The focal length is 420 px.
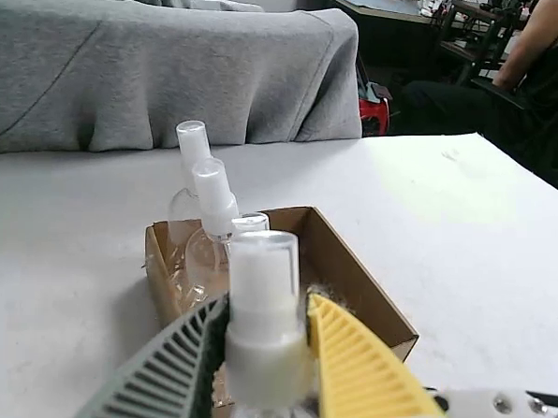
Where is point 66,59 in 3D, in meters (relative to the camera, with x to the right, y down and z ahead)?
(-0.167, -0.118, 0.336)

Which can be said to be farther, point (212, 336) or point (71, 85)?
point (71, 85)

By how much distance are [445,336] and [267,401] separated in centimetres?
28.3

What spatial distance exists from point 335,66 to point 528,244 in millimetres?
299

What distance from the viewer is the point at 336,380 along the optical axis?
3.51 inches

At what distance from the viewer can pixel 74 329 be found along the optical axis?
28.9 centimetres

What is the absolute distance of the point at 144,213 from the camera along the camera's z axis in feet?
1.30

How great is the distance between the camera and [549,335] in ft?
1.23

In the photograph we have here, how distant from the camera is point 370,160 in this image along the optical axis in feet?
1.88

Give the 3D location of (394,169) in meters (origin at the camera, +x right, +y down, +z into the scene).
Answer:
(0.154, -0.052, 0.565)

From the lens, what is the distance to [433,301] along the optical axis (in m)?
0.38

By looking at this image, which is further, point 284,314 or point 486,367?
point 486,367

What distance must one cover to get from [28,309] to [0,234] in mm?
87

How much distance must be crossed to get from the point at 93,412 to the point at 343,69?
47.5cm

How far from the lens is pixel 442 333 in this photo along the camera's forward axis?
1.156 ft

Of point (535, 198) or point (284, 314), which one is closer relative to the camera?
point (284, 314)

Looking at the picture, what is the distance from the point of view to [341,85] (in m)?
0.51
